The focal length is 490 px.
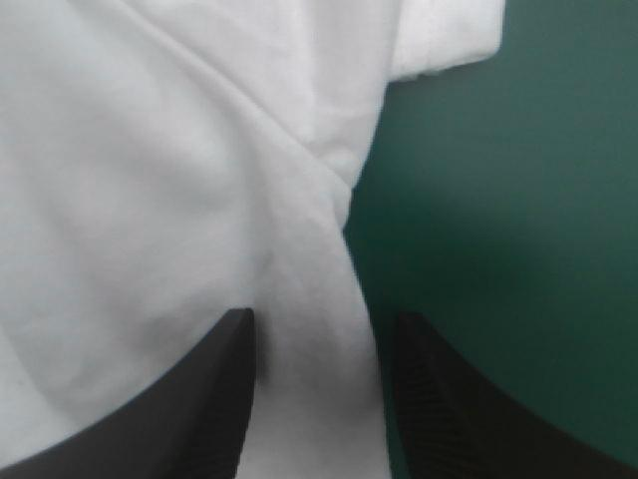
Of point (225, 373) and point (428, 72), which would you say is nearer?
point (225, 373)

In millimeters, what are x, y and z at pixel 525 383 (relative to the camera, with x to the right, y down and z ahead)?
(56, 45, 133)

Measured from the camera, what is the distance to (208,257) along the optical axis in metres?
0.125

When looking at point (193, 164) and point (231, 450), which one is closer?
point (231, 450)

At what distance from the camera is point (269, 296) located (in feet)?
0.412

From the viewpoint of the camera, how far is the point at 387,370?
0.133 meters

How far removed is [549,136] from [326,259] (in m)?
0.060

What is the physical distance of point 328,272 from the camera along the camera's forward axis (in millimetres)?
119

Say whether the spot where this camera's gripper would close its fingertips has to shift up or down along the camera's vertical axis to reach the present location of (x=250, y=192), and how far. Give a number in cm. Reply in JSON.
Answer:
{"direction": "up", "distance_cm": 3.8}

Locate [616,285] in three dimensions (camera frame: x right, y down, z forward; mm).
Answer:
(75, 18, 125)

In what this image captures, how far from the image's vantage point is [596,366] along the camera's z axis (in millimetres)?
131

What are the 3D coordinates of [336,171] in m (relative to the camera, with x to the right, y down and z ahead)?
(0.004, -0.011, 0.118)

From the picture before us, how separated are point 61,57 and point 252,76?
46 millimetres

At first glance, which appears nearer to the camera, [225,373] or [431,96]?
[225,373]

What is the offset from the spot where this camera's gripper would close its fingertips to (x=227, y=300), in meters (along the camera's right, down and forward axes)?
(-0.025, -0.010, 0.006)

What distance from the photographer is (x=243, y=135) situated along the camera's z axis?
116mm

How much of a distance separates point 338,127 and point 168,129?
0.041 m

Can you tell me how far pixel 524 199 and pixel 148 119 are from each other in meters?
0.093

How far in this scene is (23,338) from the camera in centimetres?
13.3

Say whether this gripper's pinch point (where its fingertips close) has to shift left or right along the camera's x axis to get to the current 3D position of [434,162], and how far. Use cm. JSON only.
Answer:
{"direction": "right", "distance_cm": 2.7}

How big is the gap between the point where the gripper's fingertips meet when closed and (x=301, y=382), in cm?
1.6

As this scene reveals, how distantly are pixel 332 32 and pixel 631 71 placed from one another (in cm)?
6.8

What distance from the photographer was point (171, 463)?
0.061 metres

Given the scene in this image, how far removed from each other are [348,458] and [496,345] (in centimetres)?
5.1

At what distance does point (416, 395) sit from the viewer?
98 millimetres
